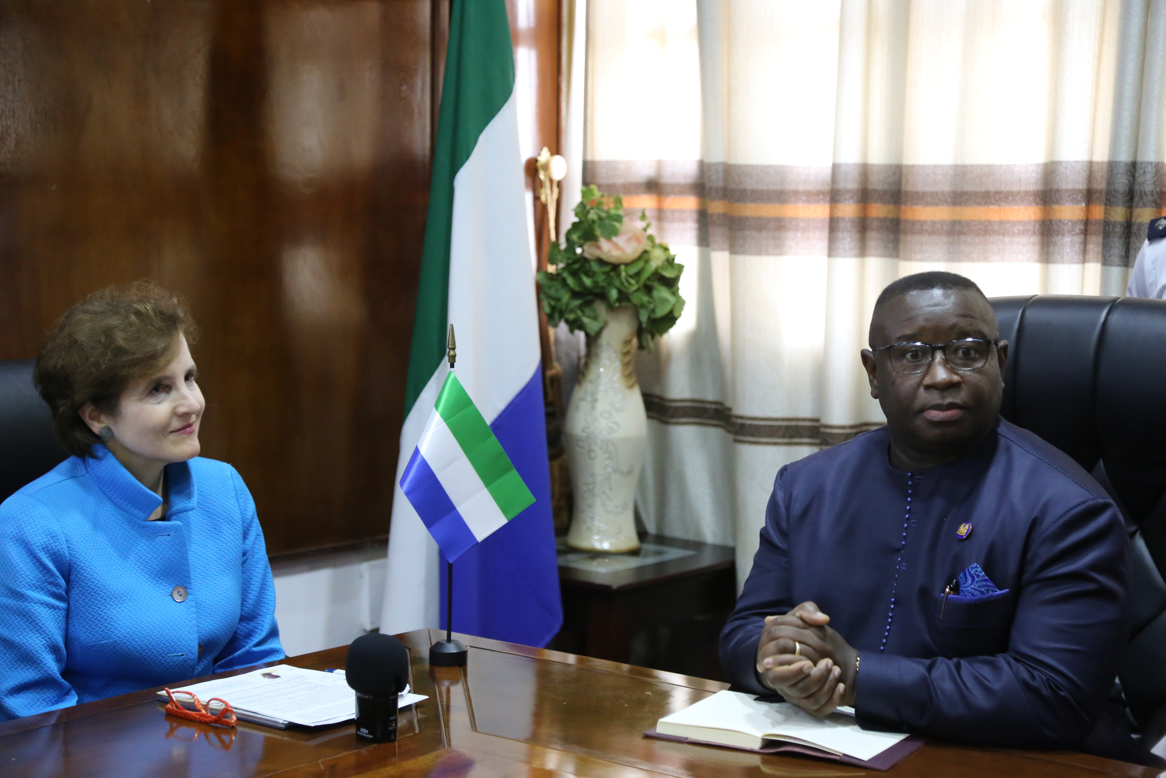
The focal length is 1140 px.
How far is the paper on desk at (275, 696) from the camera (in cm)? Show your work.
Opposite edges: (174, 698), (353, 689)
True span ≈ 24.0 cm
Span in the image = √((353 − 174)² + (698 − 689)²) = 179 px
Depth = focal length × true span ÷ span in the image = 1140 × 24.0 ÷ 179 = 152.8 cm
